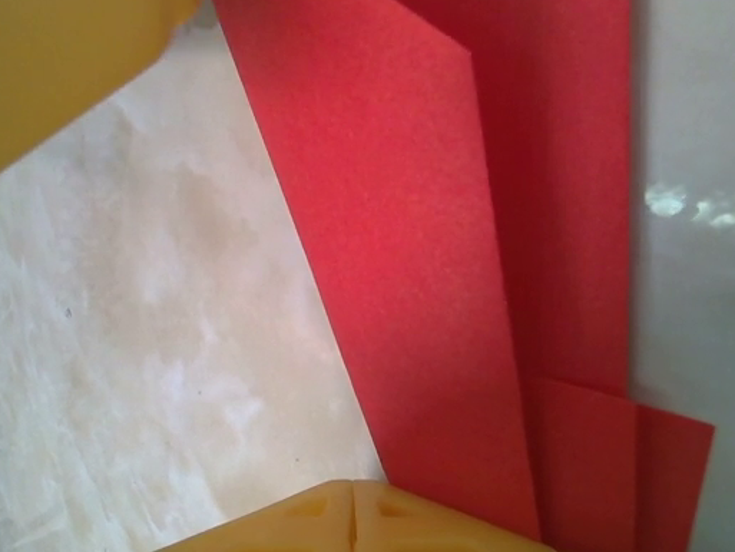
Is the camera more than 5 in away from the spot at pixel column 335, row 486? (Y/N) N.
Is the camera more than 2 in away from the spot at pixel column 277, row 386? (Y/N) Y.
Is the camera more than 2 in away from the spot at pixel column 298, row 263? (Y/N) Y.
Is the camera more than 1 in away from the spot at pixel column 370, row 237? (Y/N) Y.
Is the camera more than 10 in away from the spot at pixel column 106, row 200? (Y/N) N.
Is the camera more than 4.6 in away from the spot at pixel column 697, row 224? (Y/N) N.
The spot at pixel column 697, row 224 and the spot at pixel column 373, row 551: distance (inches)? Roughly is fine. Answer in a sentence. Going straight from the spot at pixel column 697, row 224 to the spot at pixel column 373, row 551 covers 2 in.
Would you say the spot at pixel column 373, row 551 lies more than 2 in from where the camera is? (Y/N) Y.
